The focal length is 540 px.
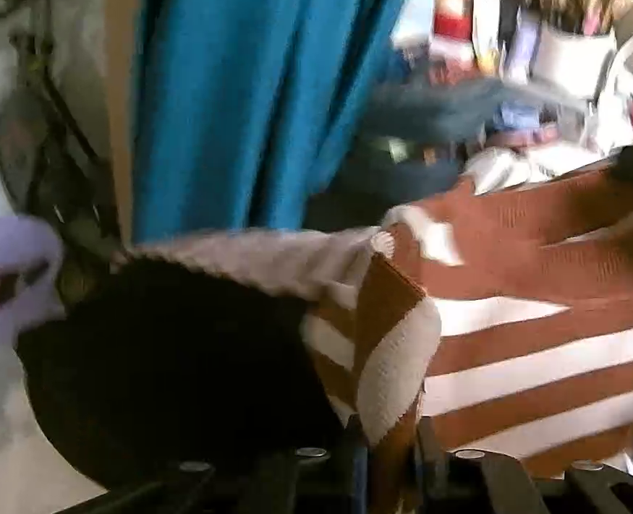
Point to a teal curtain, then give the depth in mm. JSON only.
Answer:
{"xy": [273, 25], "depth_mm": 462}

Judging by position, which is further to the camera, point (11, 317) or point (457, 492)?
point (11, 317)

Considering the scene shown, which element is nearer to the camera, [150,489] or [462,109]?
[150,489]

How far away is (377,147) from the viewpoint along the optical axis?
0.65 meters

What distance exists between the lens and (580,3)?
66.4 cm

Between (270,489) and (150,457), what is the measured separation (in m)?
0.23

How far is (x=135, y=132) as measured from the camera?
54.9 centimetres

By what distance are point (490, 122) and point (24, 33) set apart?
1.25m

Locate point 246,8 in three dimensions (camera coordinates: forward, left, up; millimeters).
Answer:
(450, 68, 222)

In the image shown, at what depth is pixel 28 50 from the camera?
1.25 meters

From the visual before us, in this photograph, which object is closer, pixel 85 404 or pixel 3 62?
pixel 85 404

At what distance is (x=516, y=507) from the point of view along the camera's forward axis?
7.4 cm

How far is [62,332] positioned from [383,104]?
440 mm

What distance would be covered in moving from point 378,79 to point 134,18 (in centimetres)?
32.6

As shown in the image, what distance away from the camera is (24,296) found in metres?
1.31

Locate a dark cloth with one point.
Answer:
(157, 358)

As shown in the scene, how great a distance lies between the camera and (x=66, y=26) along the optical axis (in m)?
1.48

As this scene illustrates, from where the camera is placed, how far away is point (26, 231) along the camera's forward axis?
1499 mm

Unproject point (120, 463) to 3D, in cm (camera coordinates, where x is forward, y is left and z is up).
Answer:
(28.5, 11.6, -11.5)
